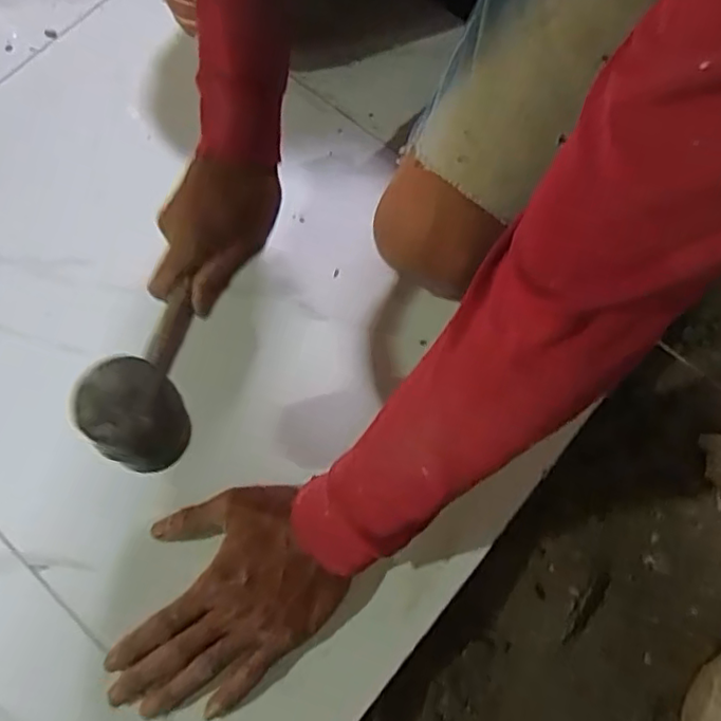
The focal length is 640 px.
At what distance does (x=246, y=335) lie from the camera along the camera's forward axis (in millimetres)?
525

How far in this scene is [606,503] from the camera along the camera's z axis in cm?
52.8

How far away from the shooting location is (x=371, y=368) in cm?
52.5

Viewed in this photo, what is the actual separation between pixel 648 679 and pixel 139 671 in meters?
0.374

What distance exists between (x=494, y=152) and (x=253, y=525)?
0.307 meters

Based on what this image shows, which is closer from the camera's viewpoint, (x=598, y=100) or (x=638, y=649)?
(x=598, y=100)

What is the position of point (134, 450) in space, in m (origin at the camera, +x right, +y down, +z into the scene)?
(-0.126, 0.049, 0.366)

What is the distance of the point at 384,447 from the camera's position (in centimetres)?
36.3

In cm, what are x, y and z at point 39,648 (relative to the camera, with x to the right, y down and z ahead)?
(-23.1, 20.5, 48.9)

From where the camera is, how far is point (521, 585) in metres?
0.522

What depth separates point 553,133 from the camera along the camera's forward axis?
0.399 m

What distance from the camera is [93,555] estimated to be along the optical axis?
0.504 meters

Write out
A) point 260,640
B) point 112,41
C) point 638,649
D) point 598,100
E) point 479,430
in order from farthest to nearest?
point 112,41 > point 638,649 > point 260,640 > point 479,430 > point 598,100

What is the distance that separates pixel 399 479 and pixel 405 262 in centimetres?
16.1

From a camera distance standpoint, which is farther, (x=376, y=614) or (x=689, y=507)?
(x=689, y=507)

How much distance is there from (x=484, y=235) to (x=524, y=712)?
1.161ft

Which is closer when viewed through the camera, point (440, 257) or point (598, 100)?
point (598, 100)

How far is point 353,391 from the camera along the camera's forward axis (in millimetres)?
520

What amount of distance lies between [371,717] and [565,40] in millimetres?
478

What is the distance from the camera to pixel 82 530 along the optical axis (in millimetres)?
512

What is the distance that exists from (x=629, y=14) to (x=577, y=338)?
253 mm

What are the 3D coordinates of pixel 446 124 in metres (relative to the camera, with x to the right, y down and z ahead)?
(0.060, -0.165, 0.426)

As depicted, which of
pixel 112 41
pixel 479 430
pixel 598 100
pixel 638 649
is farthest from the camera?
pixel 112 41
